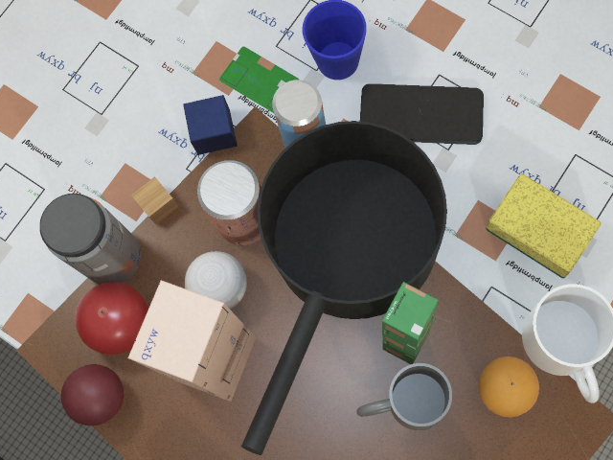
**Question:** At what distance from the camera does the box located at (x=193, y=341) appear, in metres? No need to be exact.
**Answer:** 0.87 metres

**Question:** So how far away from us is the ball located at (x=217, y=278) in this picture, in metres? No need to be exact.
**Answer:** 1.04 metres

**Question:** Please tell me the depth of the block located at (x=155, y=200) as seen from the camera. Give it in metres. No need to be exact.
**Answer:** 1.10 metres

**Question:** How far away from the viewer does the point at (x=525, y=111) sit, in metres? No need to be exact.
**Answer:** 1.13 metres

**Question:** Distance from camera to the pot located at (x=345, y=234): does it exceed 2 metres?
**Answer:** no

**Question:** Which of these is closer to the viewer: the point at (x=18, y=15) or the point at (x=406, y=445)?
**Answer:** the point at (x=406, y=445)

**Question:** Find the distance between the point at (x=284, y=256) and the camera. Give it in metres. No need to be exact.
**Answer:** 1.10 metres

